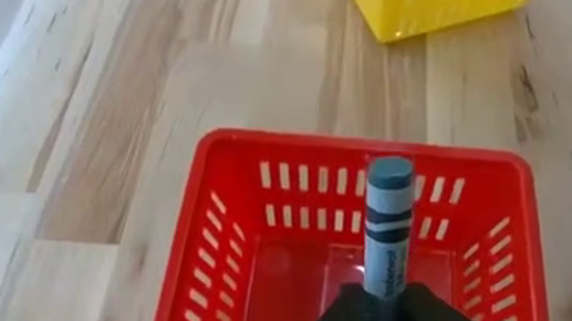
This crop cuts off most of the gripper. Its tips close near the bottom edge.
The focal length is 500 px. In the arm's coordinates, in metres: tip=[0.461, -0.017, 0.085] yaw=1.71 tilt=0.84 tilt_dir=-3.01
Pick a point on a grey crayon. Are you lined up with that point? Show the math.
Grey crayon: pixel (384, 234)
Going straight down, the gripper lands at: (388, 309)
Error right in the picture ≈ -0.002 m
Error up in the picture ≈ 0.007 m
Picture right, in the arm's axes = (cos(yaw), sin(yaw)) = (cos(1.71), sin(1.71)) = (-0.139, 0.990)
Picture up, in the arm's axes = (-sin(yaw), cos(yaw)) = (-0.990, -0.139)
Move = error right · picture right + error up · picture up = -0.002 · (-0.139, 0.990) + 0.007 · (-0.990, -0.139) = (-0.007, -0.003) m
Target = tip + move = (0.461, -0.017) + (-0.007, -0.003) = (0.454, -0.020) m
Distance to move = √((-0.007)² + (-0.003)²) = 0.008 m
Lined up (within 0.02 m)? 0.008 < 0.02, so yes
